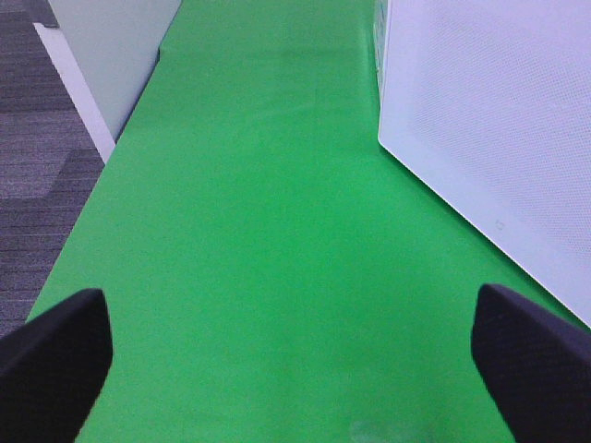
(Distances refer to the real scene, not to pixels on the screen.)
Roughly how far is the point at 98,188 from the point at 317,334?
316mm

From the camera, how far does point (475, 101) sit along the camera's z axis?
380mm

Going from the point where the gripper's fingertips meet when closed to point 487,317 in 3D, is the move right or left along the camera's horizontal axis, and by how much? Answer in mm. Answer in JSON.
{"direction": "right", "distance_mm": 48}

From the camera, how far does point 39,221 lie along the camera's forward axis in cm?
164.1

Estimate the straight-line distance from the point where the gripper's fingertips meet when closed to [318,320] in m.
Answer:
0.289

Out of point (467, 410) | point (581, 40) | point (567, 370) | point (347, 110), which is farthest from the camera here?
point (347, 110)

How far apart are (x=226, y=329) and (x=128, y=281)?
11.6 centimetres

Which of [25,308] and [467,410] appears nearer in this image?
[467,410]

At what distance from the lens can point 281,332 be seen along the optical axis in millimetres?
395

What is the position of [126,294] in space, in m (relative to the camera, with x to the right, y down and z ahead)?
(-0.159, 0.089, 0.434)

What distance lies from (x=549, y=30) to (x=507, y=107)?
67 millimetres

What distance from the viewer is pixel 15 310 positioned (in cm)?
139.8

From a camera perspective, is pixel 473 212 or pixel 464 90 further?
pixel 473 212

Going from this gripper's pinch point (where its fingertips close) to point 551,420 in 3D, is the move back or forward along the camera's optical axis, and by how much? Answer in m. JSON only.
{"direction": "back", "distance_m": 0.031}

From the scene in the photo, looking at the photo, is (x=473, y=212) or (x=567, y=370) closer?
(x=567, y=370)

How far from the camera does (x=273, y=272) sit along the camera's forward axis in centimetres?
43.7

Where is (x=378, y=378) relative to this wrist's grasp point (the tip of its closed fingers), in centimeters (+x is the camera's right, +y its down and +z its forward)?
(6.7, 10.8, 24.1)

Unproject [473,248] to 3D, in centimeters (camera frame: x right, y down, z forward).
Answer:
(17.1, 4.5, 43.7)

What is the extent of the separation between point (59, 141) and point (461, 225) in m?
1.906

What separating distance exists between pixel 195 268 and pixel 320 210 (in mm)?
142

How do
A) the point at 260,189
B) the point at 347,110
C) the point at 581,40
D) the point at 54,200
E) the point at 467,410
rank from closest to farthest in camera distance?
the point at 581,40 < the point at 467,410 < the point at 260,189 < the point at 347,110 < the point at 54,200

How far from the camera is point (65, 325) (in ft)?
0.321

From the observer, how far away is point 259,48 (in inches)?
28.44

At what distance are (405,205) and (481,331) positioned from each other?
1.217 feet

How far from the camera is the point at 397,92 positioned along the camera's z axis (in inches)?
18.51

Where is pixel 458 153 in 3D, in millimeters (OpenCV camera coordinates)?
(152, -44, 424)

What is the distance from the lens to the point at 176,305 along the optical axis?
0.421 m
